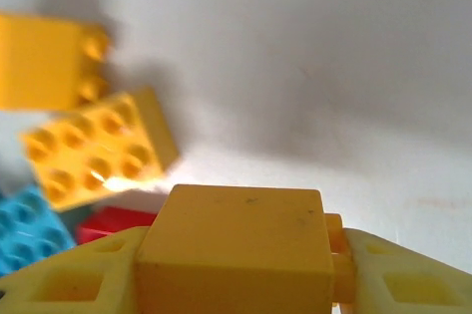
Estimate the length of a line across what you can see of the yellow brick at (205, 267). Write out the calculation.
True size ≈ 3.7 cm
Opposite edges: (137, 267), (332, 267)
Size in pixels = 332 − 137 = 195 px
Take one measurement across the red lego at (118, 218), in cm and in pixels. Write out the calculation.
True size ≈ 2.6 cm
Opposite edges: (77, 230), (143, 212)
Size in pixels = √((143 − 77)² + (230 − 212)²) = 68 px
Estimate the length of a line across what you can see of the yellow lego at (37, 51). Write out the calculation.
True size ≈ 3.1 cm
Opposite edges: (35, 108), (39, 17)
Size in pixels = √((39 − 35)² + (108 − 17)²) = 91 px
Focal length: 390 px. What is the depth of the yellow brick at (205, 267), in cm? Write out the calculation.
Distance = focal length × true size / size in pixels = 390 × 3.7 / 195 = 7.4 cm
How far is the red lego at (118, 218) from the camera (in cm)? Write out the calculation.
Distance = focal length × true size / size in pixels = 390 × 2.6 / 68 = 14.9 cm
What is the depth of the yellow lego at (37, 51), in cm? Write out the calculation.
Distance = focal length × true size / size in pixels = 390 × 3.1 / 91 = 13.3 cm
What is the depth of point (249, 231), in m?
0.082
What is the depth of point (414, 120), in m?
0.137
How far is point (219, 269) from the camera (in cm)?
7.2
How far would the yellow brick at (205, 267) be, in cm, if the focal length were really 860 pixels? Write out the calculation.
Distance = focal length × true size / size in pixels = 860 × 3.7 / 195 = 16.3 cm
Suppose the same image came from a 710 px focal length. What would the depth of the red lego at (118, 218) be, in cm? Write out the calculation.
Distance = focal length × true size / size in pixels = 710 × 2.6 / 68 = 27.1 cm
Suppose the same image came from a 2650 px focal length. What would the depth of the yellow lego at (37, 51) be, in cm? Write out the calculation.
Distance = focal length × true size / size in pixels = 2650 × 3.1 / 91 = 90.3 cm
